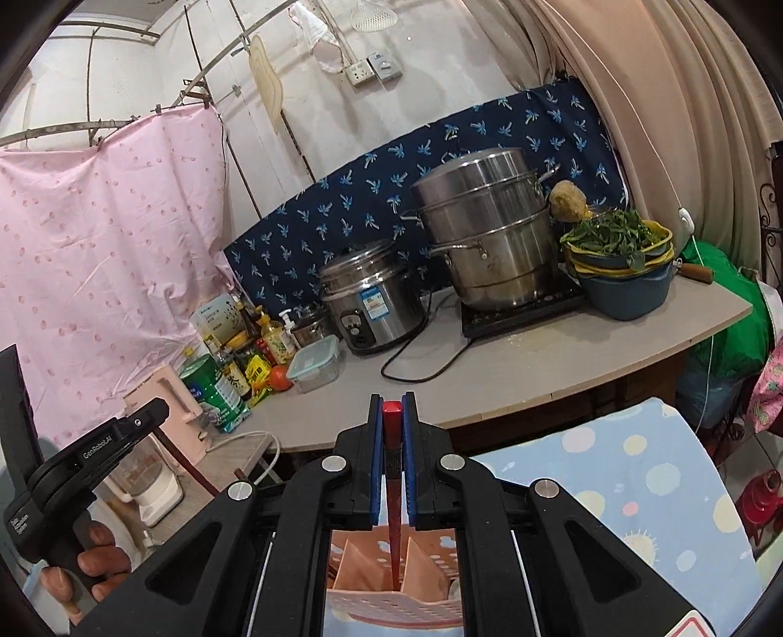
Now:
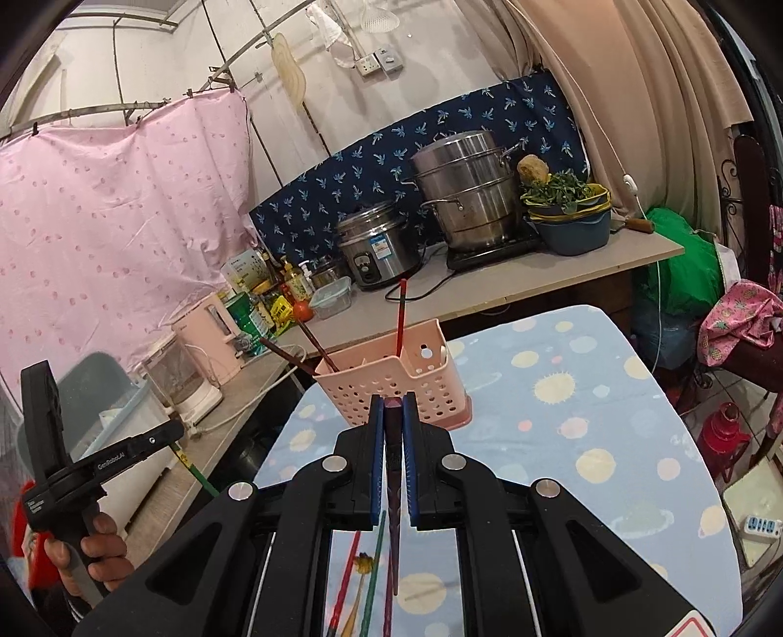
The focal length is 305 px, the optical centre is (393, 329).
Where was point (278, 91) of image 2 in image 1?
[257, 107]
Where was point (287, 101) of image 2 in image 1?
[267, 118]
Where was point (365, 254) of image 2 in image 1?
[354, 312]
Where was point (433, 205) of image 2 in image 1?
[446, 252]
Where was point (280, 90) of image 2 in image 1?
[260, 106]
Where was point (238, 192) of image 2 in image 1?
[209, 226]
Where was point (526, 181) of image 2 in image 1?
[560, 215]
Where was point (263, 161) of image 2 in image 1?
[240, 190]
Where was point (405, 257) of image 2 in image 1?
[407, 314]
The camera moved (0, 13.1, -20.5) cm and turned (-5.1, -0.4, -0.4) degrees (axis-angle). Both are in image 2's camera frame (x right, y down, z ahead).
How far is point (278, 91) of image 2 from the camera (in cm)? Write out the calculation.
In image 1: (257, 107)
Lens distortion: too large to triangulate
Depth by eye ≈ 101.7 cm
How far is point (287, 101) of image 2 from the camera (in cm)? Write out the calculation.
In image 1: (267, 118)
Lens distortion: too large to triangulate
Depth by eye ≈ 104.3 cm
